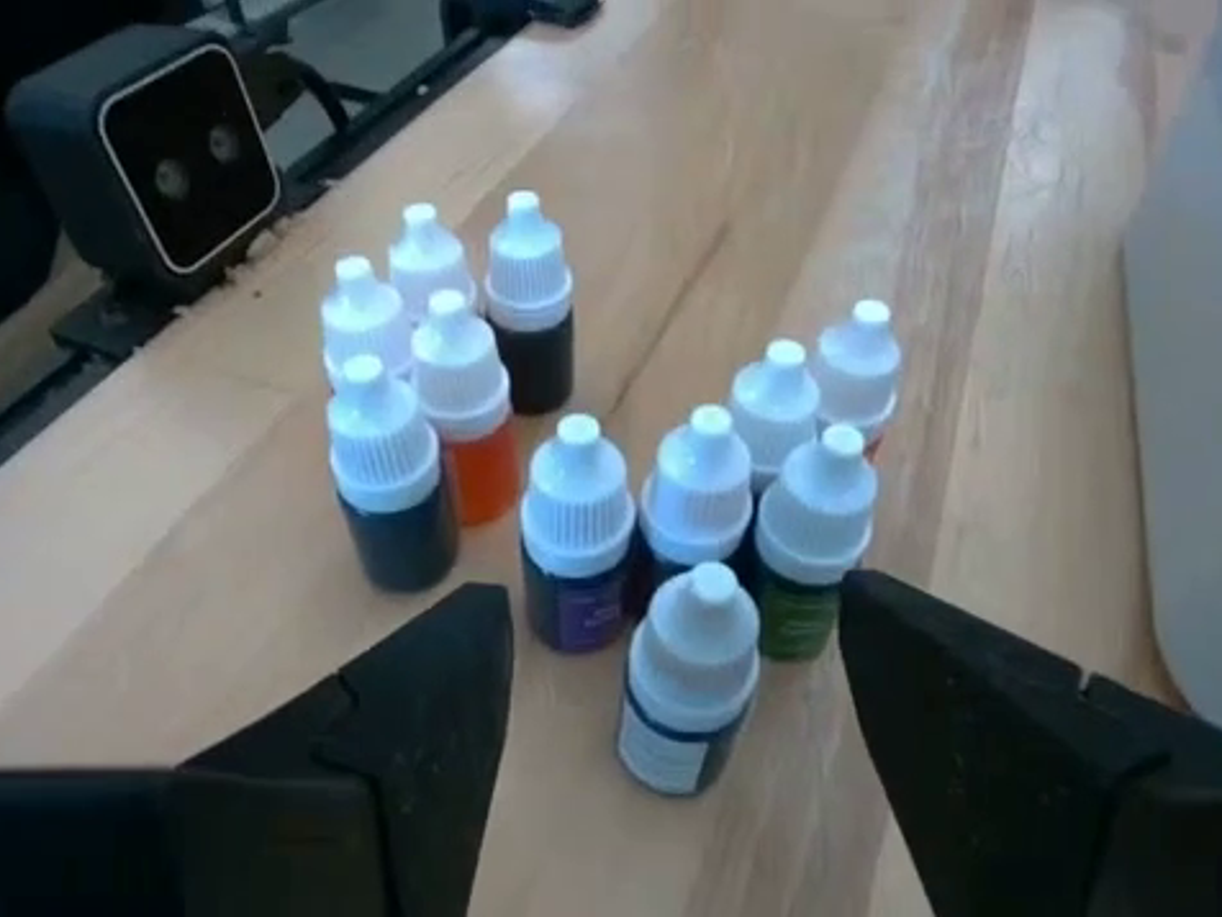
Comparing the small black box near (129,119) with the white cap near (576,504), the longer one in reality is the small black box.
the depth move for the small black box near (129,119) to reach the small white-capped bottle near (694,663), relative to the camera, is closer
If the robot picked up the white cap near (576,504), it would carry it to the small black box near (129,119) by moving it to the left in the frame.
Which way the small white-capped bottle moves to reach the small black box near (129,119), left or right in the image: left.
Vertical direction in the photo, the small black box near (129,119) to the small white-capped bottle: down.
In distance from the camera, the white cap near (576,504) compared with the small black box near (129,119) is closer.
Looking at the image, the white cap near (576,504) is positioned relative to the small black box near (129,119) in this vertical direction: down.
